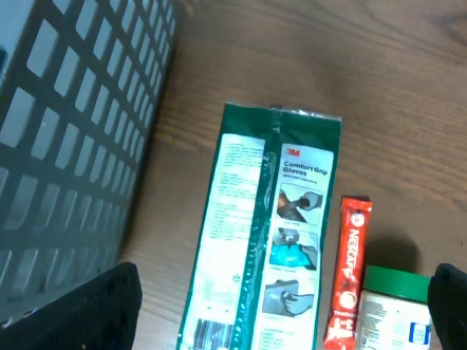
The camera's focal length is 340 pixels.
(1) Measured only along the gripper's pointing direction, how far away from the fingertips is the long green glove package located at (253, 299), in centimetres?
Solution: About 17.6 centimetres
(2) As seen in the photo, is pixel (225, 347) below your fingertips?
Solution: Yes
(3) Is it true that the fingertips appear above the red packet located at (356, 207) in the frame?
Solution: No
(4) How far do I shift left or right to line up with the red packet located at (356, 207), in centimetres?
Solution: 8.3 centimetres to the right
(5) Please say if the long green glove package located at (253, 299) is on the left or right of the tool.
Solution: Left
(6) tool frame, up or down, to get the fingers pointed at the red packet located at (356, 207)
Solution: Down
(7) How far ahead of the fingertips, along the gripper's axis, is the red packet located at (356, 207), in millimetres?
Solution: About 249 millimetres
